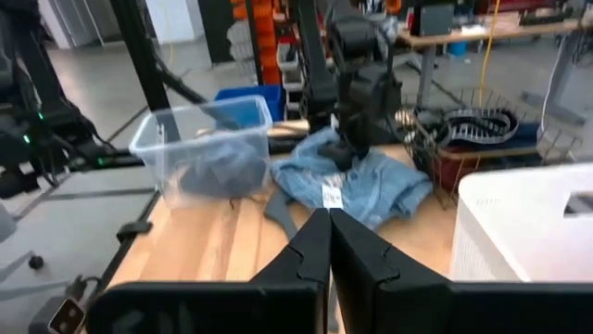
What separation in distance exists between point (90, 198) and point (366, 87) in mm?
2383

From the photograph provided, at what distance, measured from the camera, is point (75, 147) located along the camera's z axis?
72.7cm

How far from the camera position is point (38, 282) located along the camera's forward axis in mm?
1535

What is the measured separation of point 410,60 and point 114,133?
377.9 cm

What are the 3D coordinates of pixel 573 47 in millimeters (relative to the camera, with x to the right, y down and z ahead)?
(2376, -1039, 2554)

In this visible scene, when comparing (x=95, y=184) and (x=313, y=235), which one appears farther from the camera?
(x=95, y=184)

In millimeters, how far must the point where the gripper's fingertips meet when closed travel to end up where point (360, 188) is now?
420

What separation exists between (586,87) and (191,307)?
4109 mm

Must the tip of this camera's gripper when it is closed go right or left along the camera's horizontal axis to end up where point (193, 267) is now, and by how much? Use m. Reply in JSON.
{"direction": "left", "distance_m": 0.175}

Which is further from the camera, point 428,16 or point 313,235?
point 428,16

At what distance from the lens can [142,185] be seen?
226.7 centimetres

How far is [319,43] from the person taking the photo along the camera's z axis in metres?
0.638

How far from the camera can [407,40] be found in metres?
2.173

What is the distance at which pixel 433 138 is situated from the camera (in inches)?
21.52

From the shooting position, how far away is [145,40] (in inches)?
23.43

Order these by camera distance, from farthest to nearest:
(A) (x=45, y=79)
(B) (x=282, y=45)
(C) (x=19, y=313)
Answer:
(B) (x=282, y=45) → (C) (x=19, y=313) → (A) (x=45, y=79)

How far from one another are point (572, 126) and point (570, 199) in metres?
3.010

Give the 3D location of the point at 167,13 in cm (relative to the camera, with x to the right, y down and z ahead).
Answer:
(-214.2, -255.0, 488.1)

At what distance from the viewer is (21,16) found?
60.3cm

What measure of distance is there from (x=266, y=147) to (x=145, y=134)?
24.1 centimetres

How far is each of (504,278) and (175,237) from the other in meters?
0.492

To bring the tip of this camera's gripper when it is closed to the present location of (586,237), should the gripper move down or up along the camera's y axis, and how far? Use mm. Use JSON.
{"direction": "down", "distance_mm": 47}

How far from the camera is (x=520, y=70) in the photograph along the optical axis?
3.569 metres

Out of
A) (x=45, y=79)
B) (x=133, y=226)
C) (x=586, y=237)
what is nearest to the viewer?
(x=586, y=237)

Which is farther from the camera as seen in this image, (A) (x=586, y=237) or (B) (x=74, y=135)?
(B) (x=74, y=135)

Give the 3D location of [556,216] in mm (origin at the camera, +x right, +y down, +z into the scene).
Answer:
(234, 43, 267)

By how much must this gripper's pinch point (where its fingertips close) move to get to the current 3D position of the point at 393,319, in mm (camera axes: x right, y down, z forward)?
(6, 7, -58)
